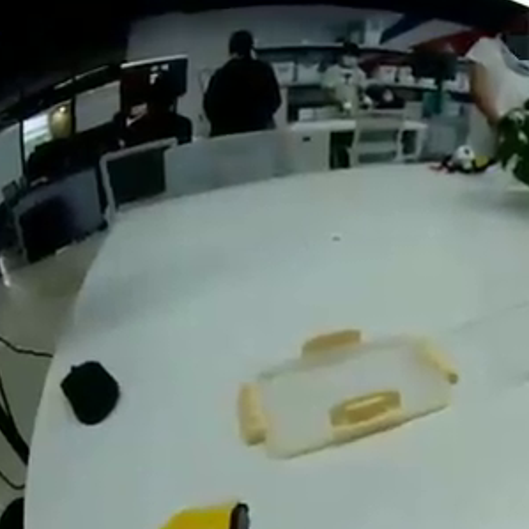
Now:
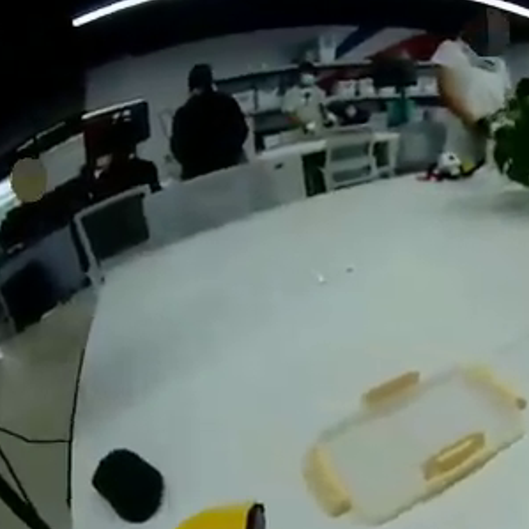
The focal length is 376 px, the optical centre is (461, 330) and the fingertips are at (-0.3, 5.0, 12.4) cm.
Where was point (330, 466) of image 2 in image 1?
[258, 401]
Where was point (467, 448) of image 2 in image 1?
[379, 404]
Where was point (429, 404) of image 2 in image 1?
[365, 363]
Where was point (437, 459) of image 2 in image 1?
[346, 407]
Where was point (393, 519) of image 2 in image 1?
[301, 456]
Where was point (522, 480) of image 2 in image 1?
[431, 446]
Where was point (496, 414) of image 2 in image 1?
[424, 383]
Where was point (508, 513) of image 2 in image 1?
[407, 474]
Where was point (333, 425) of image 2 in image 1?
[273, 367]
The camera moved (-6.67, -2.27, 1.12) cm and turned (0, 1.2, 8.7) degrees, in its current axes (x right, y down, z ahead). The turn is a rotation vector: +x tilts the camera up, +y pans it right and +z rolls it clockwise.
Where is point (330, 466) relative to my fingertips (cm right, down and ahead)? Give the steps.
Match in image 1: (258, 401)
Lens distortion: too large to triangulate
Depth by eye ≈ 29.4 cm
Right of the camera ≈ -11.2 cm
Down from the camera ≈ 11.7 cm
Offset = (right, down, depth) - fingertips = (-11.2, 11.7, 29.4) - (-0.3, 5.0, 12.4) = (-10.9, 6.7, 17.0) cm
Would closing now pinch that exact spot? no
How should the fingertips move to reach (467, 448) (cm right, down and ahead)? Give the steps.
Match in image 1: (379, 404)
Lens distortion: small
Corrected for the turn = (379, 404) rotated by (0, -1.2, -8.7) degrees = (383, 417)
Shift in x = 383 - 467 = -84 px
Pixels from centre = 383 - 461 = -78 px
Depth = (focal length · move right - pixels from centre · move ahead) / shift = (376 · (-6.67) - (-78) · 1.12) / (-84) = (-2507.92 - (-87.36)) / (-84) = -2420.56 / (-84) = 28.8 cm
Right of the camera ≈ 0.6 cm
Down from the camera ≈ 9.4 cm
Offset = (right, down, depth) - fingertips = (0.6, 9.4, 28.8) - (-0.3, 5.0, 12.4) = (0.9, 4.4, 16.4) cm
Would closing now pinch that exact spot? no
